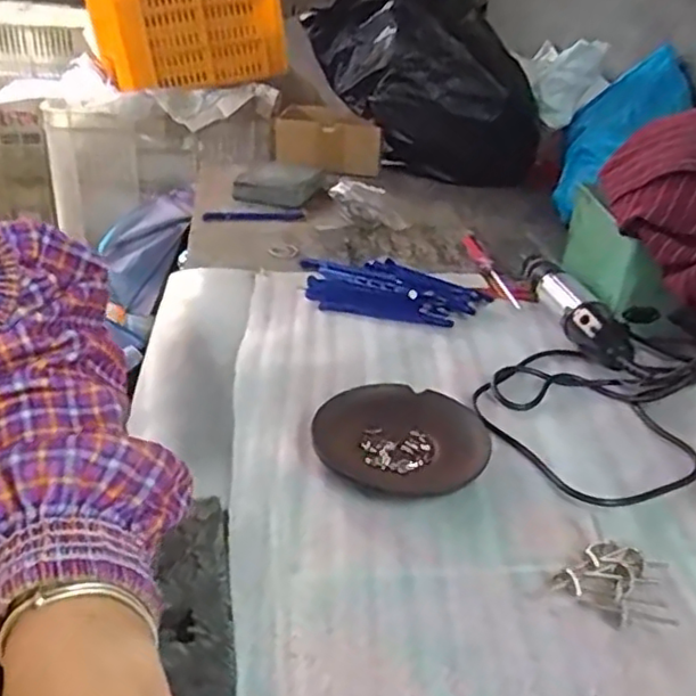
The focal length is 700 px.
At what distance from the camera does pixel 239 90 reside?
1325 mm

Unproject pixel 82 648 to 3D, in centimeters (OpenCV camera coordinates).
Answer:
(-8.6, 9.8, 22.4)

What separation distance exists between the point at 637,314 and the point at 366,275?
249 mm

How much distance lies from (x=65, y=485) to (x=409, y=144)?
0.81 m

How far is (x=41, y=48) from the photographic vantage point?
5.583ft

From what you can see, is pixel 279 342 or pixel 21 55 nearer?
pixel 279 342

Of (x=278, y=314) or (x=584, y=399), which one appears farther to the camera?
(x=278, y=314)

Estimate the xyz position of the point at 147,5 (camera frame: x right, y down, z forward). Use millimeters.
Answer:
(-357, -609, 1246)

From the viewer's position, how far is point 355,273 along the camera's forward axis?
2.261 ft

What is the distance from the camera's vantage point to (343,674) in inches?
12.59

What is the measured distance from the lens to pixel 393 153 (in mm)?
1023

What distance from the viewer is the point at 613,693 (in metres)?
0.33

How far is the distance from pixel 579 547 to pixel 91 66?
4.748ft

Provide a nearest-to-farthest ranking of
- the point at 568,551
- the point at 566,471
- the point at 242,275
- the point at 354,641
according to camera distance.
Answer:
the point at 354,641 < the point at 568,551 < the point at 566,471 < the point at 242,275

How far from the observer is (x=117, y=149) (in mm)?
1309

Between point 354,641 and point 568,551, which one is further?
point 568,551

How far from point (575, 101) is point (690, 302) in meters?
0.51

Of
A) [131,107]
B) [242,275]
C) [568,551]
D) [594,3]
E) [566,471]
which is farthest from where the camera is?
[131,107]

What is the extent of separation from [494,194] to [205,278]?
1.536 feet

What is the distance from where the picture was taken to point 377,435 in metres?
0.47

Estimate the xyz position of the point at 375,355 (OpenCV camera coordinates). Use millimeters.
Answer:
(22, 6, 562)

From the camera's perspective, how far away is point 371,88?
3.180ft

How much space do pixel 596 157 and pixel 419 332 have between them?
1.289 feet
